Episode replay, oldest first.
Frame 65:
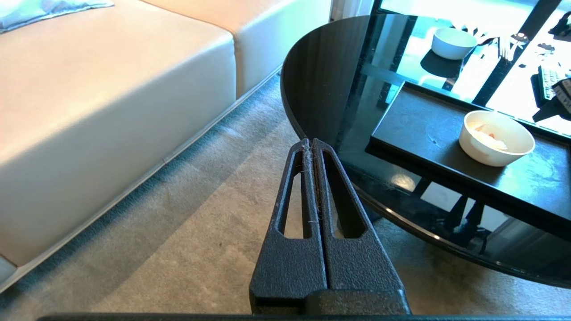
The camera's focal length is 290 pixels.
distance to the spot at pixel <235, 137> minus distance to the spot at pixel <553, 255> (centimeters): 77.8
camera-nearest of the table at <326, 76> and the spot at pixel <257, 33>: table at <326, 76>
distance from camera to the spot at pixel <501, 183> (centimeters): 50.3
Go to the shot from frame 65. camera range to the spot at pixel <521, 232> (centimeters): 44.3
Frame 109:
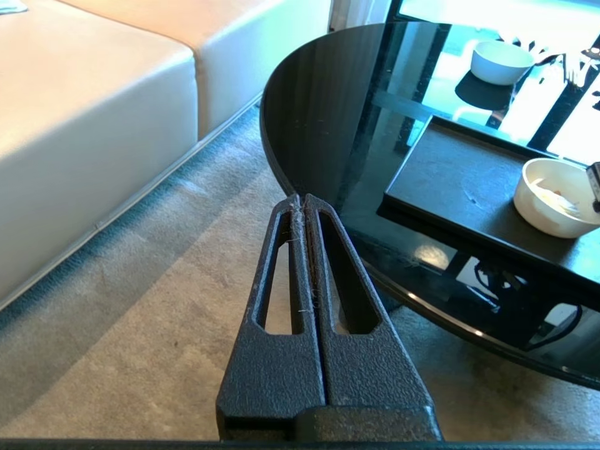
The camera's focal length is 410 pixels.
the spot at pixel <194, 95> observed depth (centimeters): 100.6
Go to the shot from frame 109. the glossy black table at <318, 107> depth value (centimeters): 72.2
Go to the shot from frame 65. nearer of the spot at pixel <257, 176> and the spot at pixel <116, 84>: spot at pixel <116, 84>
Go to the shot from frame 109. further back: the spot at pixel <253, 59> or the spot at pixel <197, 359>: spot at pixel <253, 59>
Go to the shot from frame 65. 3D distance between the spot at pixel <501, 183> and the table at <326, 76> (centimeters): 42.3
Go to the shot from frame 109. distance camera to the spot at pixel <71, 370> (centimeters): 77.3
